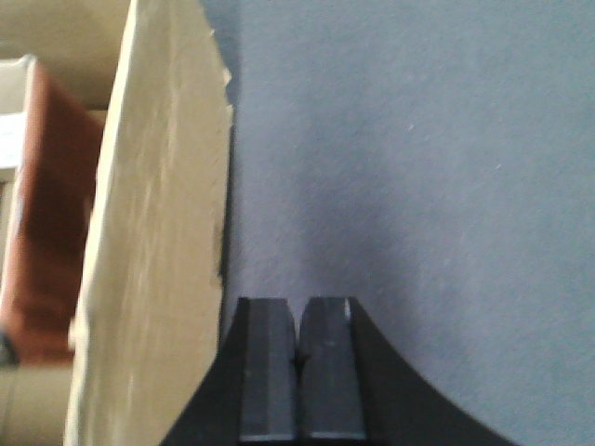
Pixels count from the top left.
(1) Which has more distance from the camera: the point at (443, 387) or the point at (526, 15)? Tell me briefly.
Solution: That's the point at (526, 15).
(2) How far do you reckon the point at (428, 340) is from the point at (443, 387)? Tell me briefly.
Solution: They're about 1.3 inches apart.
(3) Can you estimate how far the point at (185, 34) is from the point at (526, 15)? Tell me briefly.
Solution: Best guess: 13.0 inches.
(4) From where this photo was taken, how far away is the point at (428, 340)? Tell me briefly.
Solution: Maybe 13.4 inches.
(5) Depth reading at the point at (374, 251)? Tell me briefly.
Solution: The point at (374, 251) sits about 14.3 inches away.
